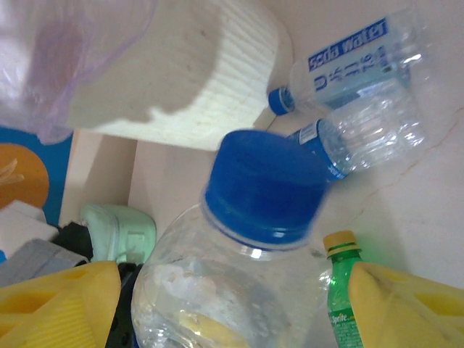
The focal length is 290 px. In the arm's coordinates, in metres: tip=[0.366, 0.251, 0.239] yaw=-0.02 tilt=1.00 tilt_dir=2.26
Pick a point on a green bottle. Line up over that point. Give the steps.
Green bottle: at (341, 244)
Spot straight below the gripper: (418, 254)
Offset right in the picture: about -0.053 m
Offset up in the picture: about 0.008 m
Picture right, in the arm's axes = (cos(yaw), sin(yaw)) = (cos(-0.02), sin(-0.02)) = (1.000, -0.020)
Picture up, in the arm's axes = (-sin(yaw), cos(yaw)) = (0.020, 1.000)
Move = offset right * picture right + offset up * picture up = -0.053 * (1.000, -0.020) + 0.008 * (0.020, 1.000) = (-0.053, 0.009) m
Goal = tip + move = (0.366, 0.251) + (-0.053, 0.009) = (0.313, 0.260) m
Distance to move = sqrt((-0.053)^2 + 0.009^2) = 0.054 m
Lined up before moving (within 0.02 m)? 0.054 >= 0.02, so no
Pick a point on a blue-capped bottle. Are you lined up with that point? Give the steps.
Blue-capped bottle: at (382, 51)
Spot straight below the gripper: (418, 254)
Offset right in the picture: about 0.009 m (measured in the arm's xy plane; from this camera angle, the point appears left of the landing spot)
Offset up in the picture: about 0.165 m
Picture right, in the arm's axes = (cos(yaw), sin(yaw)) = (cos(-0.02), sin(-0.02)) = (1.000, -0.020)
Picture up, in the arm's axes = (-sin(yaw), cos(yaw)) = (0.020, 1.000)
Move = offset right * picture right + offset up * picture up = 0.009 * (1.000, -0.020) + 0.165 * (0.020, 1.000) = (0.012, 0.165) m
Goal = tip + move = (0.366, 0.251) + (0.012, 0.165) = (0.378, 0.416) m
Distance to move = sqrt(0.012^2 + 0.165^2) = 0.165 m
Lined up (within 0.02 m)? 0.165 >= 0.02, so no
